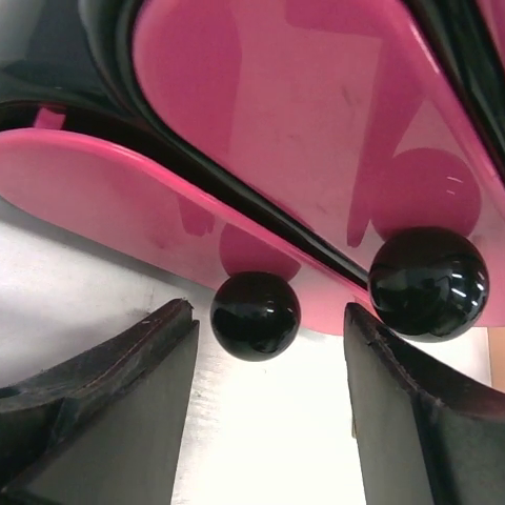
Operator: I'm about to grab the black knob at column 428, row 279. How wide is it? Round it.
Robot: 3cm
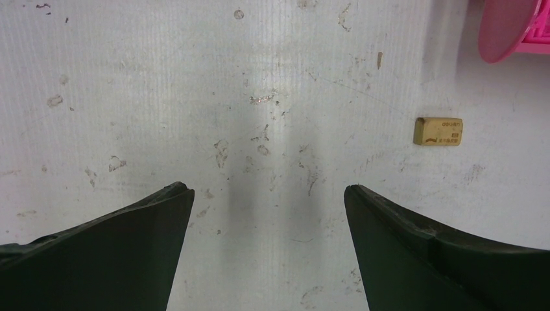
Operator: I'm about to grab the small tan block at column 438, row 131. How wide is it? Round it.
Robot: 2cm
